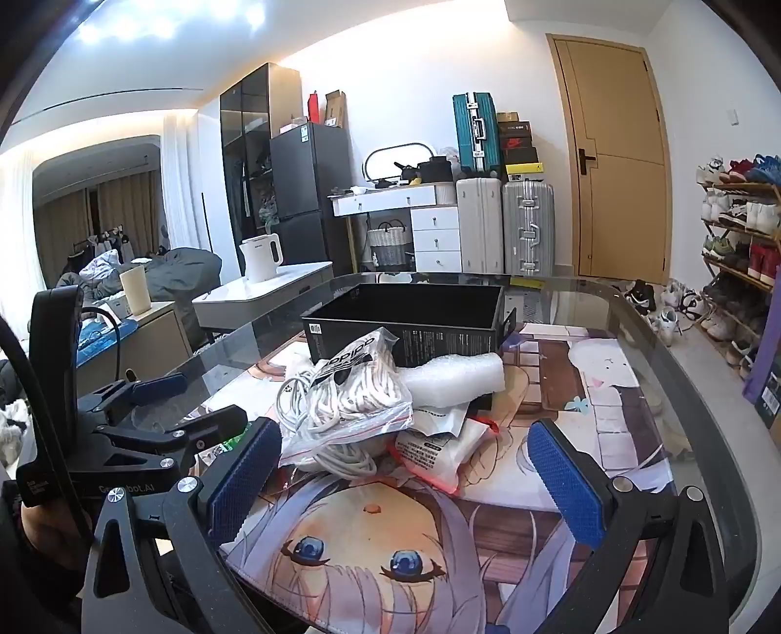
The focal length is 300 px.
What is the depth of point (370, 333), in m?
0.224
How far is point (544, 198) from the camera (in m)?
1.593
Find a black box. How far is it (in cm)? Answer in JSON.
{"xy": [408, 309], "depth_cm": 35.7}
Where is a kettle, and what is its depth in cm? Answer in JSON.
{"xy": [261, 251], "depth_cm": 130.1}
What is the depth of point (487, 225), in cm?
183.7
